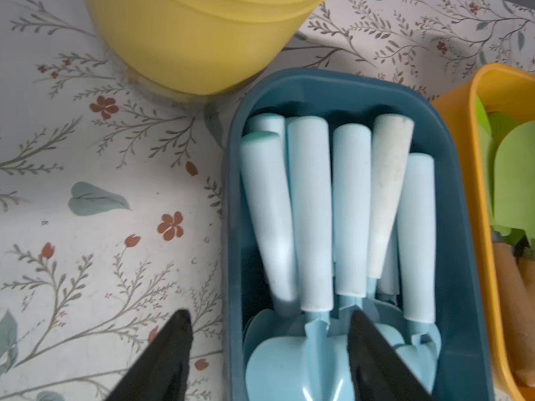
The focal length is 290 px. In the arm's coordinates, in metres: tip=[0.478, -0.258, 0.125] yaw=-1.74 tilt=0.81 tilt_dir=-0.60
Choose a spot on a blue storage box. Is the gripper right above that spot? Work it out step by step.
Blue storage box: at (344, 98)
Spot straight below the gripper: (231, 301)
Gap right in the picture ≈ 0.078 m
Gap up in the picture ≈ 0.109 m
Picture right, in the arm's axes = (cos(yaw), sin(yaw)) = (cos(-1.74), sin(-1.74)) = (-0.168, -0.986)
Picture up, in the arm's axes = (-sin(yaw), cos(yaw)) = (0.986, -0.168)
Move = gap right * picture right + gap up * picture up = 0.078 * (-0.168, -0.986) + 0.109 * (0.986, -0.168) = (0.094, -0.095) m
New position = tip + move = (0.478, -0.258) + (0.094, -0.095) = (0.572, -0.353) m
Distance to move = sqrt(0.094^2 + (-0.095)^2) = 0.134 m
Lined up (within 0.02 m)? 0.134 >= 0.02, so no
